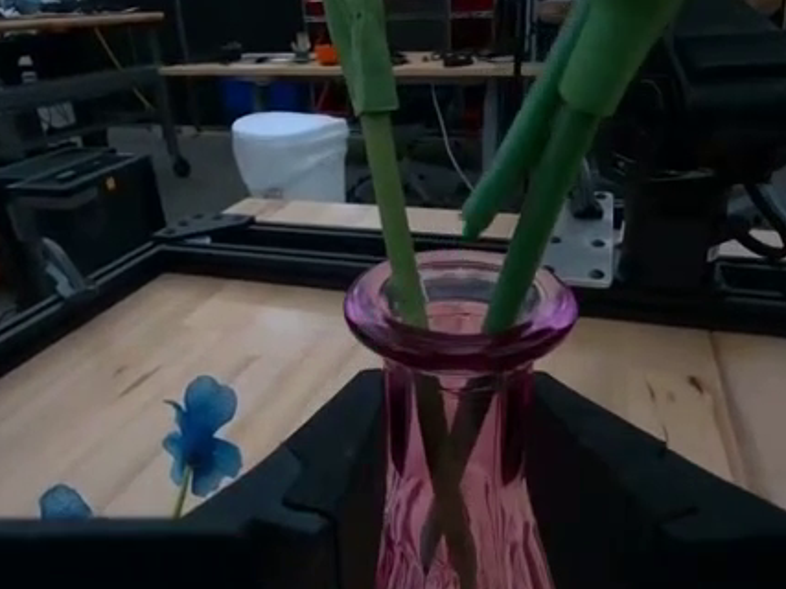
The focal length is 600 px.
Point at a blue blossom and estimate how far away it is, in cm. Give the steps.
Position in the image: (61, 503)
Edge pixels: (39, 502), (85, 502)
Apparent size = 85 − 39 = 46 px
Actual size ≈ 1.4 cm
Distance from the camera = focal length × actual size ÷ apparent size = 600 × 1.4 ÷ 46 = 18.3 cm
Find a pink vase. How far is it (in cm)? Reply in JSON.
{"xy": [462, 560], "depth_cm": 10.1}
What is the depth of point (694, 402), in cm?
29.1
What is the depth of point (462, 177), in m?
2.787
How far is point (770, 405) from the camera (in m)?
0.285
